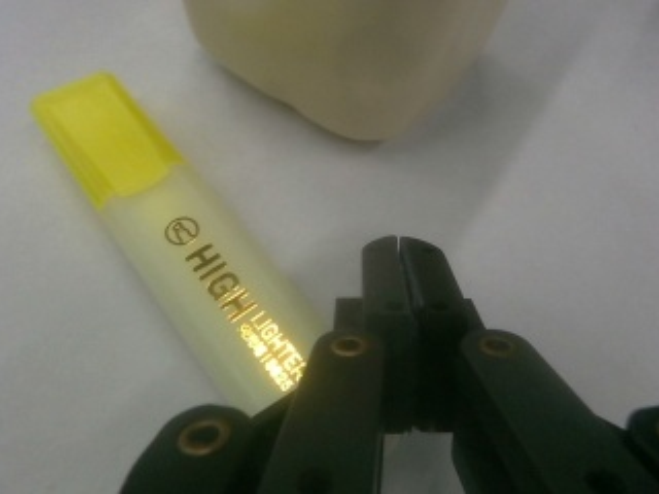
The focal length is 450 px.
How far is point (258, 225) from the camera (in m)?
0.120
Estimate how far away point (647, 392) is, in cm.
11.3
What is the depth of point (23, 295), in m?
0.103
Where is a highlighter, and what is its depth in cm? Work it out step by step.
Pixel: (246, 322)
Edge pixels: (134, 265), (221, 202)
Span in the image = √((221 - 134)² + (265 - 202)²) = 107 px
Actual span ≈ 2.5 cm
Distance from the camera = focal length × actual span / span in the image = 450 × 2.5 / 107 = 10.5 cm
